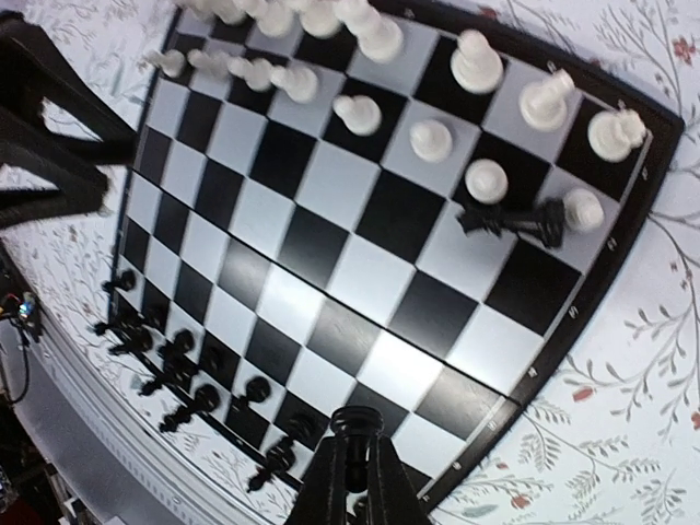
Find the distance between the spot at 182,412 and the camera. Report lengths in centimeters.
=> 19.8 cm
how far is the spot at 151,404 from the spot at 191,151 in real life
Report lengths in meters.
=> 0.233 m
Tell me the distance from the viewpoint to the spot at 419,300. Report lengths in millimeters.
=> 157 mm
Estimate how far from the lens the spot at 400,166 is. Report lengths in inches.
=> 5.9 in
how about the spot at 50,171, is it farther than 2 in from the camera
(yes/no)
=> Yes
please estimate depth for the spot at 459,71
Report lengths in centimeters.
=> 12.6 cm
